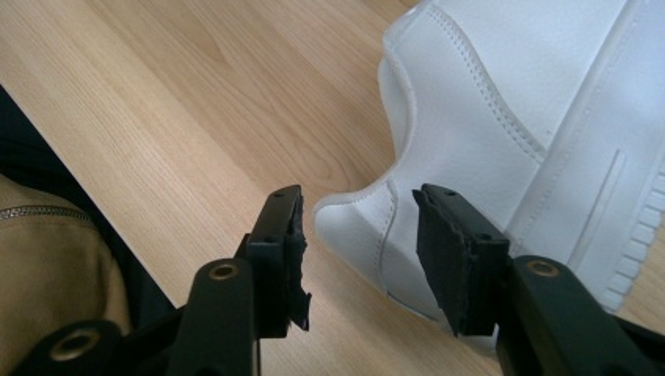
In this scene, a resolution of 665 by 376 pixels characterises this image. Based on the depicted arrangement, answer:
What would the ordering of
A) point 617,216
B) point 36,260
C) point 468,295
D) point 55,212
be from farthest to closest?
point 55,212 → point 36,260 → point 617,216 → point 468,295

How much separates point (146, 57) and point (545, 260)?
25.4cm

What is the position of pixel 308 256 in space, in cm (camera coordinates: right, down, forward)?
(-1.3, 3.8, 19.2)

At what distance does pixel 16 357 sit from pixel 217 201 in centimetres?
15.5

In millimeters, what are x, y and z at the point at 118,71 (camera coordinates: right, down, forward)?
(-145, -79, 229)

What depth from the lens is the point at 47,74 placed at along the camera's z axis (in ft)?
0.773

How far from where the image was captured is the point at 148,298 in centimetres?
27.3

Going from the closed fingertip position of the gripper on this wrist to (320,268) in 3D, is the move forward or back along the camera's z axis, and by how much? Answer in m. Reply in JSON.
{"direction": "forward", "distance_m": 0.078}

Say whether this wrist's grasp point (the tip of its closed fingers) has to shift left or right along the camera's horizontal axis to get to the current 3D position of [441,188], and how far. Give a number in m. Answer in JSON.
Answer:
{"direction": "right", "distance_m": 0.026}

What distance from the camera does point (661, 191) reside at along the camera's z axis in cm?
9.9

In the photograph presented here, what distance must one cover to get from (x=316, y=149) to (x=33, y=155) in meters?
0.285

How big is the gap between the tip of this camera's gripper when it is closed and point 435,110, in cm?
4.3

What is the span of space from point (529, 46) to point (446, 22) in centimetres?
3.0

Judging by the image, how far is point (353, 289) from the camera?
0.186 metres

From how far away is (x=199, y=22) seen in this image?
0.229 m

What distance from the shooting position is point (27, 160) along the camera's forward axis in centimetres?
31.0

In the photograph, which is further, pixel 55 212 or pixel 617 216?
pixel 55 212

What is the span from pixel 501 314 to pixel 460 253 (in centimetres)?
1.5

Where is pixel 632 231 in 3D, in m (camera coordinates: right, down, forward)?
(0.088, 0.013, 0.099)

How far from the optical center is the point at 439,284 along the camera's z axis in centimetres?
8.3

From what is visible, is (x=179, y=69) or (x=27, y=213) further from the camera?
(x=27, y=213)

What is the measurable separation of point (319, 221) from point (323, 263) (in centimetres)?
6.1

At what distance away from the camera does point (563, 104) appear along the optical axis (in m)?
0.106

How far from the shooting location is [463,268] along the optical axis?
0.231ft

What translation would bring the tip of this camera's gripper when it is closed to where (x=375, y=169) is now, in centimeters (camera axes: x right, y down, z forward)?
(1.6, -1.7, 8.5)

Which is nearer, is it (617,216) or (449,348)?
(617,216)

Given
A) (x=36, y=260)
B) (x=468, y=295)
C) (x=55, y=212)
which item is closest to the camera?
(x=468, y=295)
